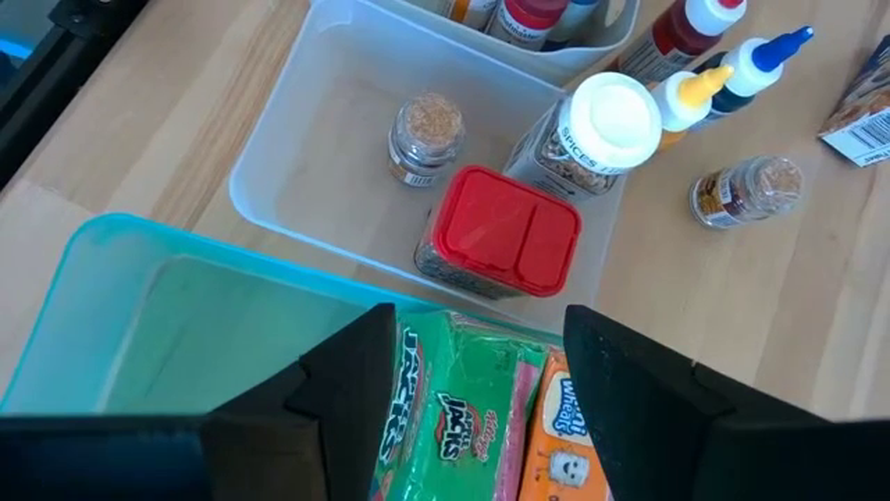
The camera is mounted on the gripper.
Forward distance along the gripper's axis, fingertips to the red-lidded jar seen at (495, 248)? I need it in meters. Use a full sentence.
Depth-wise, along the approach, the red-lidded jar seen at (495, 248) lies in front of the fingers by 0.10 meters.

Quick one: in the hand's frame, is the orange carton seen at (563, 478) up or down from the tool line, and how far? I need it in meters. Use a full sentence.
The up/down move of the end effector in its own frame that lines it up with the orange carton seen at (563, 478) is 0.07 meters down.

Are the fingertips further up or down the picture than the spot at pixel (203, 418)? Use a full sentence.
The fingertips are further up in the picture.

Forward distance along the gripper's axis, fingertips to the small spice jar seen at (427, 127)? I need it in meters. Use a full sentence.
Depth-wise, along the approach, the small spice jar seen at (427, 127) lies in front of the fingers by 0.14 meters.

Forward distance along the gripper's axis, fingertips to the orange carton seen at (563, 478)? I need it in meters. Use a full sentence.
Depth-wise, along the approach, the orange carton seen at (563, 478) lies in front of the fingers by 0.02 meters.

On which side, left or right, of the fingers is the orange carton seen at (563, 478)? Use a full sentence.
Relative to the gripper, the orange carton seen at (563, 478) is on the right.

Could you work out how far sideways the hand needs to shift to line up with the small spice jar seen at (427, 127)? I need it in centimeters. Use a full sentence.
The off-center distance of the small spice jar seen at (427, 127) from the gripper centerline is 2 centimeters left.

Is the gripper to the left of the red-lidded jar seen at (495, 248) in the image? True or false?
true

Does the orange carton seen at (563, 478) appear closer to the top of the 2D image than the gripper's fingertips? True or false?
False.

